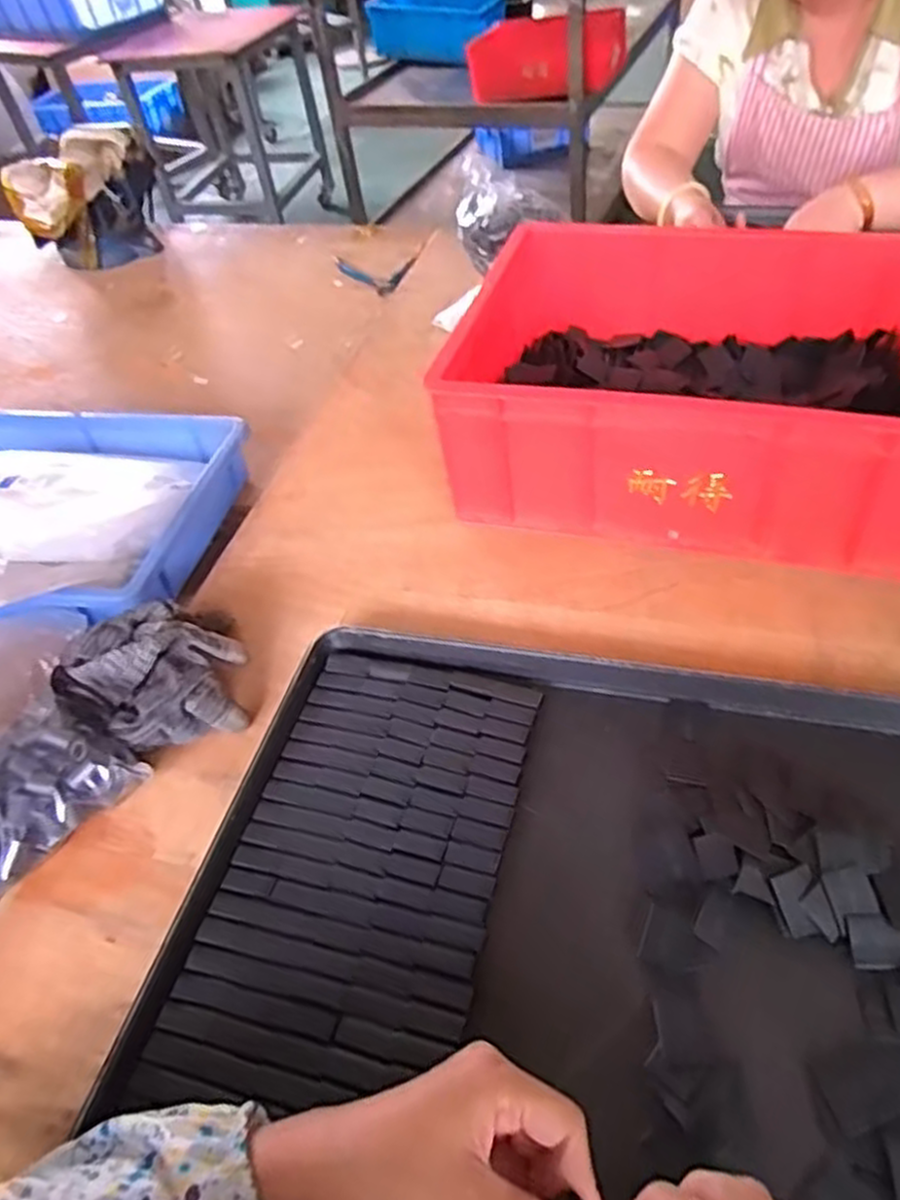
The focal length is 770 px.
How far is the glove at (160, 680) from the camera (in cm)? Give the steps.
Edge pixels: (57, 664), (244, 664)
Physical span ≈ 13.6 cm
Apparent span = 244 − 57 = 187 px
Distance from the camera = focal length × physical span ÷ apparent span = 770 × 13.6 ÷ 187 = 56.0 cm
